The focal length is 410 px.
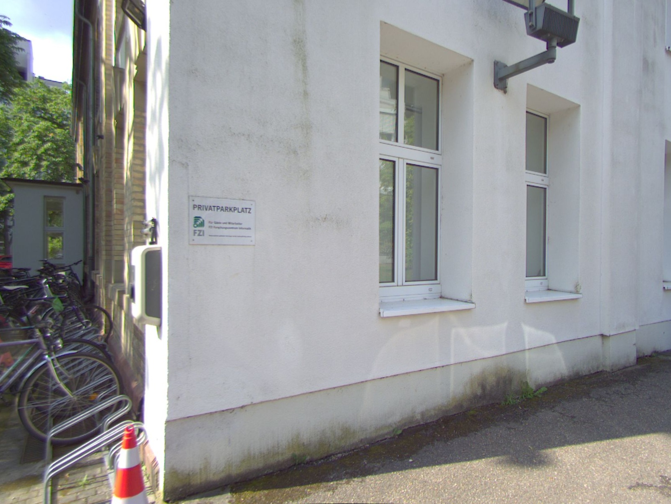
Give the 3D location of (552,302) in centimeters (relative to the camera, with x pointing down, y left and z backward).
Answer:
(56, -249, -465)

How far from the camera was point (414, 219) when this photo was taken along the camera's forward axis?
11.4ft

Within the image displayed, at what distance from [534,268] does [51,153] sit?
3610 centimetres

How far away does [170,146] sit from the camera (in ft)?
22.4

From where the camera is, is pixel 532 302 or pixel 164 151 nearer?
pixel 532 302

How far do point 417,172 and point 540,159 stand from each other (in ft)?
6.18

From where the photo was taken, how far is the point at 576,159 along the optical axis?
5.62 meters

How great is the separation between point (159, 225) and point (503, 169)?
5.55m

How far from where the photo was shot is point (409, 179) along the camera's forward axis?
135 inches

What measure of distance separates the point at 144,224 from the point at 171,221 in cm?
295

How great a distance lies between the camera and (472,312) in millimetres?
3864

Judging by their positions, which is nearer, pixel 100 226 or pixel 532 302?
pixel 532 302

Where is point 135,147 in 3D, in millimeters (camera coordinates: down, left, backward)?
(-2486, 4934, -10442)

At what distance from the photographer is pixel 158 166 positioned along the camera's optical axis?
23.5ft

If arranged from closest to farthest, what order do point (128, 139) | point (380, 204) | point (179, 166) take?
1. point (380, 204)
2. point (179, 166)
3. point (128, 139)

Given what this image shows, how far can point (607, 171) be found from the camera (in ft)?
17.5

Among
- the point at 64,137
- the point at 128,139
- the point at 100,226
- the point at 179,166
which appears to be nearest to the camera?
the point at 179,166

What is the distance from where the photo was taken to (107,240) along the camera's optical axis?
51.2 feet

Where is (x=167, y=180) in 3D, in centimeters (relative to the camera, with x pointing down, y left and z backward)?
(-115, 281, -708)

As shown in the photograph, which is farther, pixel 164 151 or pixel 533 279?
pixel 164 151

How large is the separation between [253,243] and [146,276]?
19.2 ft

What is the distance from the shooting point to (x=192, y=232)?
558cm

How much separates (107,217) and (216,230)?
12.6 meters
